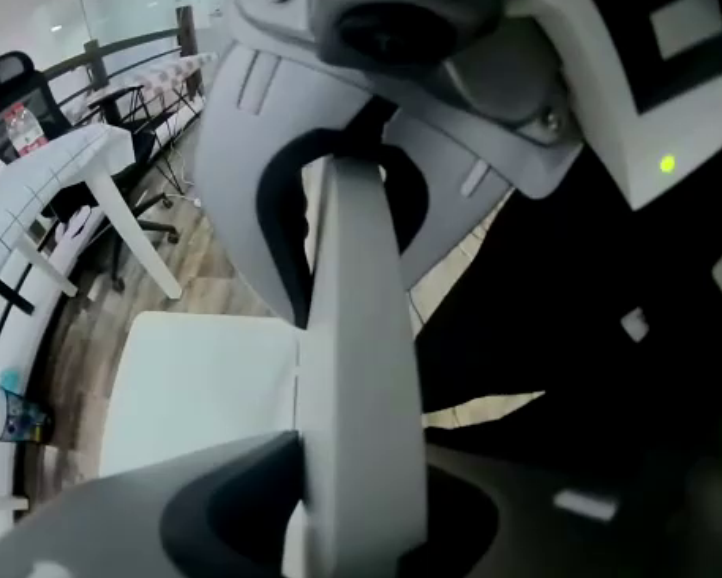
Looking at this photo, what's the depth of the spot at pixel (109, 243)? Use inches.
The spot at pixel (109, 243) sits about 35.6 inches away.
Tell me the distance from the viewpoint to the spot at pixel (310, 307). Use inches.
The spot at pixel (310, 307) sits about 3.7 inches away.
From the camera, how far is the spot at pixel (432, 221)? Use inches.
That's 2.9 inches.
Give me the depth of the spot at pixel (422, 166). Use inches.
2.4 inches from the camera.
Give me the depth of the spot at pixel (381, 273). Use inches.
Approximately 2.8 inches.
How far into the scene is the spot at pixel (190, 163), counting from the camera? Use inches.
55.7 inches from the camera.
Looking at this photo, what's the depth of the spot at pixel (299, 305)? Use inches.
Roughly 3.7 inches.
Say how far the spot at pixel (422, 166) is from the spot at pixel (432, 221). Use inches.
Close to 0.7 inches.
